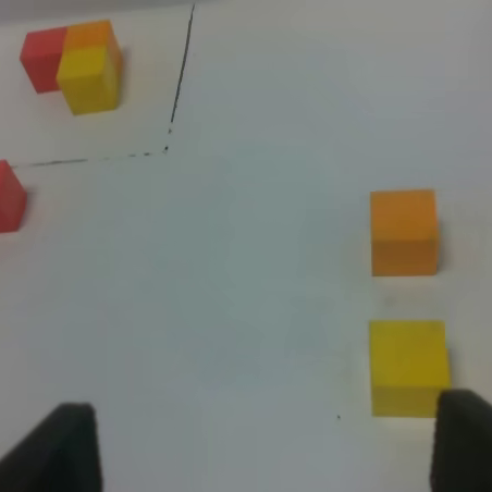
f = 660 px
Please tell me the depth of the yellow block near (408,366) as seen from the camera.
353 millimetres
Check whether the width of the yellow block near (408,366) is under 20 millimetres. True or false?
False
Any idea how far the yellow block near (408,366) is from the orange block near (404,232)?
93 millimetres
